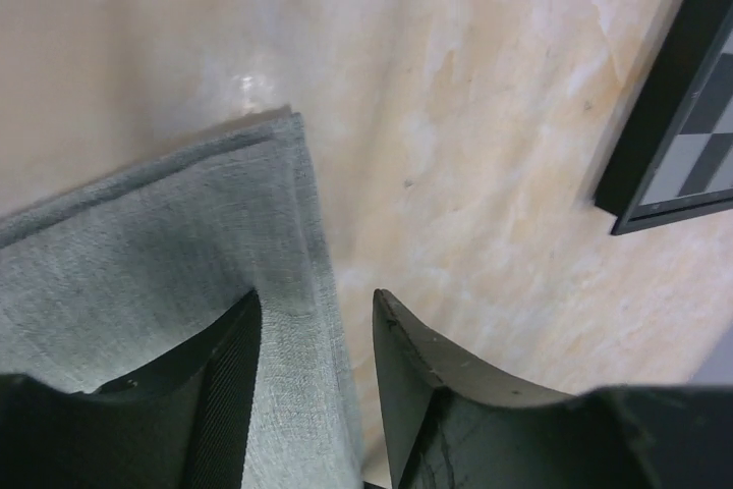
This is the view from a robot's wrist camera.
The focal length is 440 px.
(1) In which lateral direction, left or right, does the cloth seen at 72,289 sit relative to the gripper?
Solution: Left
